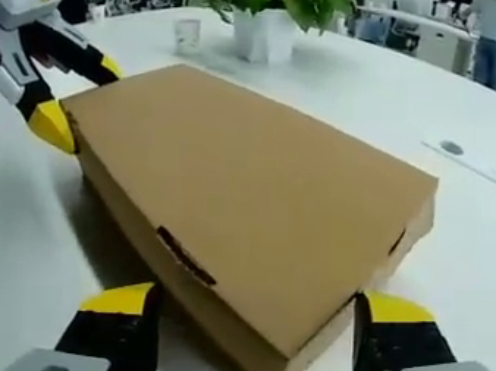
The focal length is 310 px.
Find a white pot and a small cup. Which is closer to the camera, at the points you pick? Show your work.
White pot: at (263, 32), depth ≈ 64.3 cm
Small cup: at (187, 32), depth ≈ 70.8 cm
Compare the depths: 64.3 < 70.8
Answer: white pot
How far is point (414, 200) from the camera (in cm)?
14.9
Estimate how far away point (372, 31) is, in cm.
374.3
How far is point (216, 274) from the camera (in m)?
0.109
